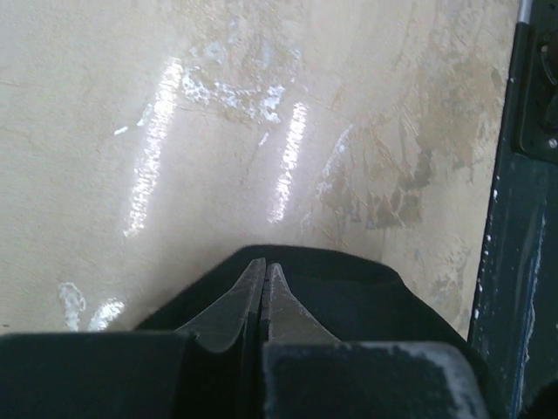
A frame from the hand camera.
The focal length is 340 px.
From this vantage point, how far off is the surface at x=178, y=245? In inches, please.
about 9.4 in
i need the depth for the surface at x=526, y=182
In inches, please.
about 13.1 in
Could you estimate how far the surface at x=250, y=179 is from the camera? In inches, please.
about 10.0 in
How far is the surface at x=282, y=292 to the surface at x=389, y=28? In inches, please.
about 11.0 in
